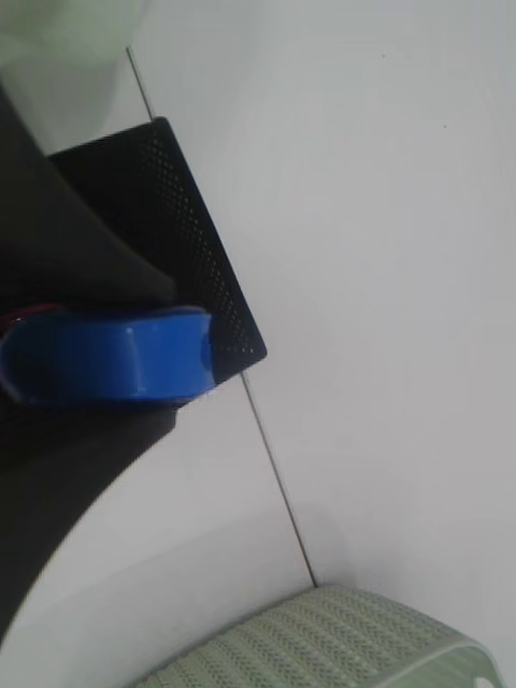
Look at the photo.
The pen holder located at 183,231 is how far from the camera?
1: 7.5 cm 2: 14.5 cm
2
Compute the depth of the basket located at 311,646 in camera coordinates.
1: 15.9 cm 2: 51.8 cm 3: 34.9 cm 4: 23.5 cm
4
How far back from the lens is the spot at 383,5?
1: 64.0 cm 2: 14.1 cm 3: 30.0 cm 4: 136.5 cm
3
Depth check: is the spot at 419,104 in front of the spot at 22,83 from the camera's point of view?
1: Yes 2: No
2
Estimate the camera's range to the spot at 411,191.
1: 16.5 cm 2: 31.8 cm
2
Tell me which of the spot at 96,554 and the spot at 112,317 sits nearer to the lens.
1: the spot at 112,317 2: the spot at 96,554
1
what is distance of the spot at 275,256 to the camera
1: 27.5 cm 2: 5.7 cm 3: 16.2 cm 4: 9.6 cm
1
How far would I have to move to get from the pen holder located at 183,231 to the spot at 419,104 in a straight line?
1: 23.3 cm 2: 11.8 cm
1
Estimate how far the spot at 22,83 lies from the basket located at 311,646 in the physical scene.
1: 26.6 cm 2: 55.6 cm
1
